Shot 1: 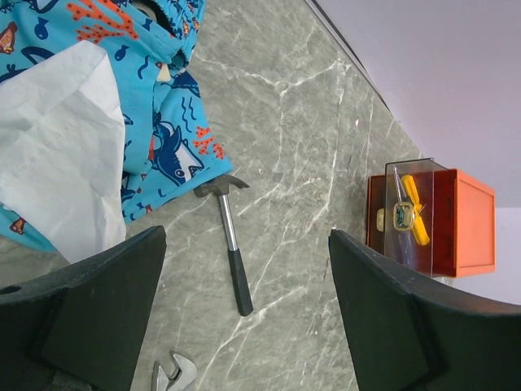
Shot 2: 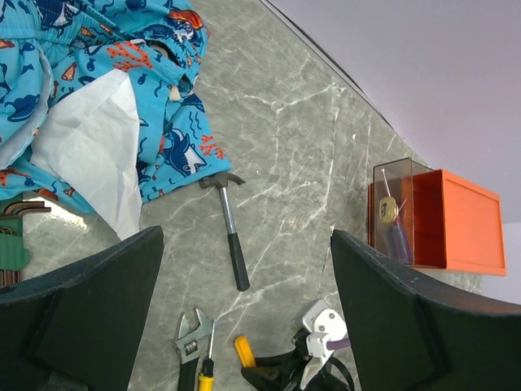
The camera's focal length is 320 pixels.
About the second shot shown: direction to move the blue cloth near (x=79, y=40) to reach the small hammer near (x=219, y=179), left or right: right
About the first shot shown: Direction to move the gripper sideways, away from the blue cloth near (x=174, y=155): right.
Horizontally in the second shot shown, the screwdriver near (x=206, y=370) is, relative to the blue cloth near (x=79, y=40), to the right.
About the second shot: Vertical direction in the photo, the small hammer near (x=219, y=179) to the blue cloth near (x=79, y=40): up.
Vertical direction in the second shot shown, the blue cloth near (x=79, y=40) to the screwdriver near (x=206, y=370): down.
